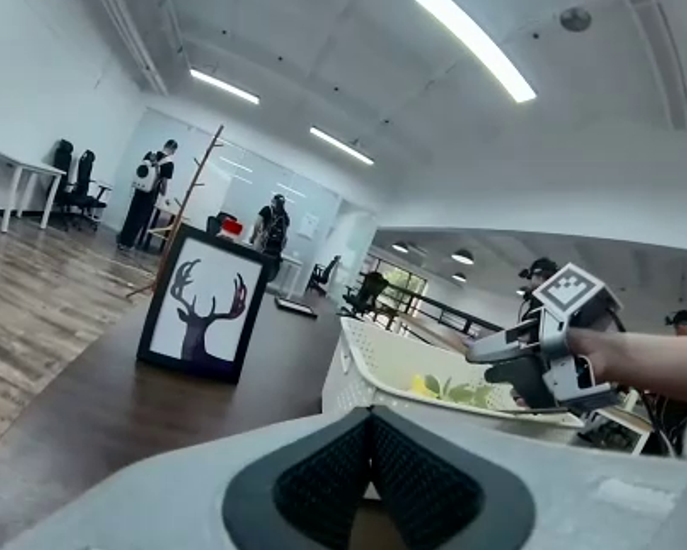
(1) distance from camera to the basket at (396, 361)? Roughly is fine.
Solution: ~46 cm.
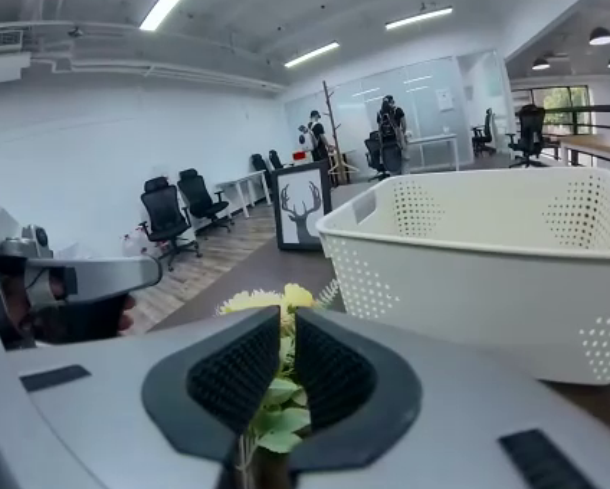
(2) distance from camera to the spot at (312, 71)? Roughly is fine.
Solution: ~427 cm.
